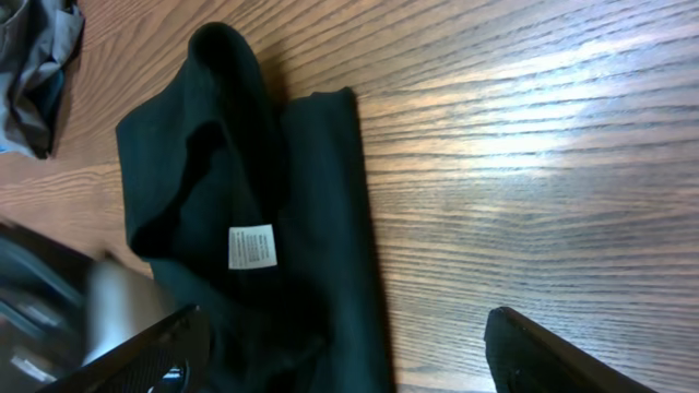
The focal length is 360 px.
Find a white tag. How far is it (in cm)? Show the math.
Location: (251, 239)
Edge pixels: (229, 249), (274, 245)
Span in the image = sqrt((274 - 229)^2 + (249 - 245)^2) = 45 px
True span ≈ 3.0 cm
Distance = focal length * true span / span in the image = 360 * 3.0 / 45 = 24.0 cm
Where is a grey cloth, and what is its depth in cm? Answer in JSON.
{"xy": [39, 32], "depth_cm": 37.3}
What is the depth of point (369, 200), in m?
0.218
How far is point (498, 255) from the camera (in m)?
0.181
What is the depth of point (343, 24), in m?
0.212
